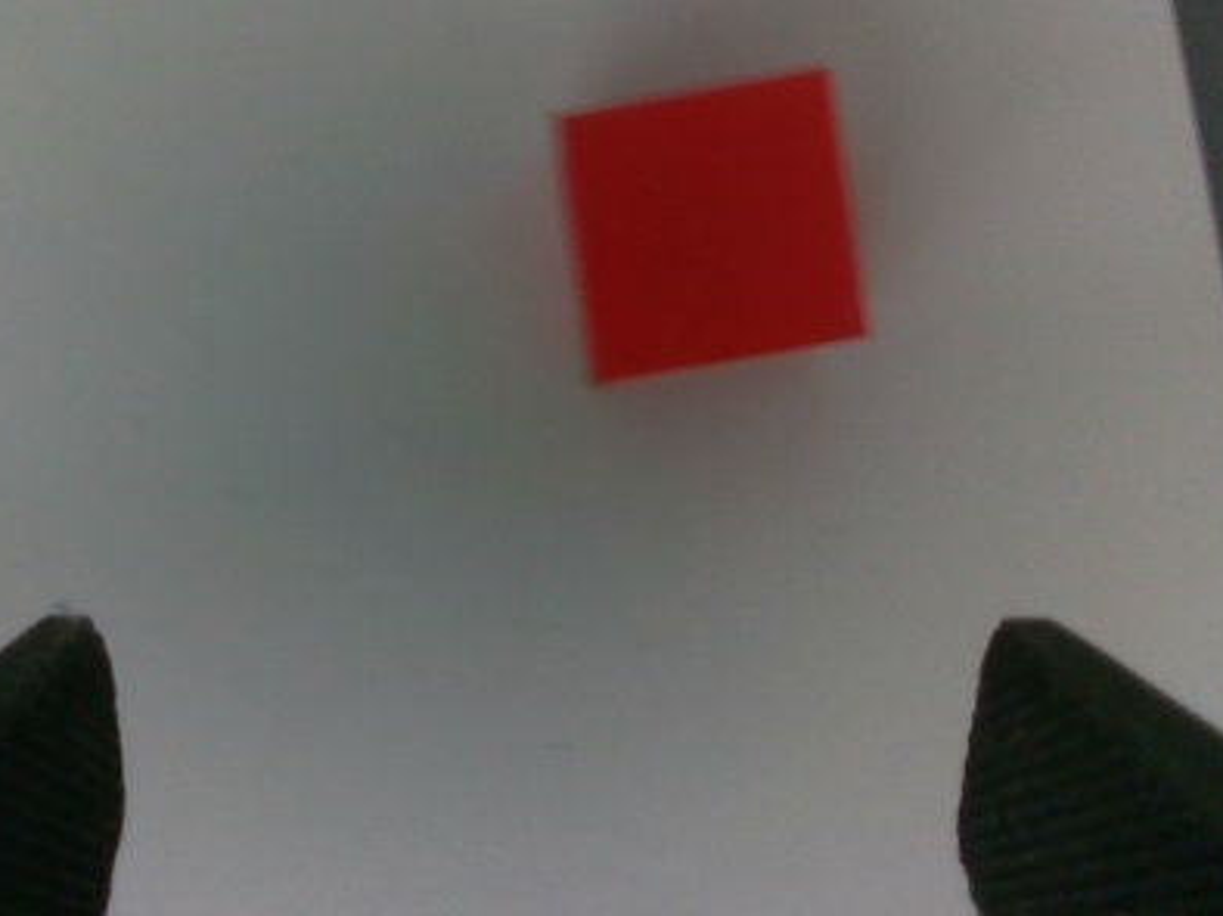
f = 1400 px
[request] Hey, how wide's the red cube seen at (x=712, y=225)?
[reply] Approx. 4.7 cm
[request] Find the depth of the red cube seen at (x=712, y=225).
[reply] Approx. 24.2 cm
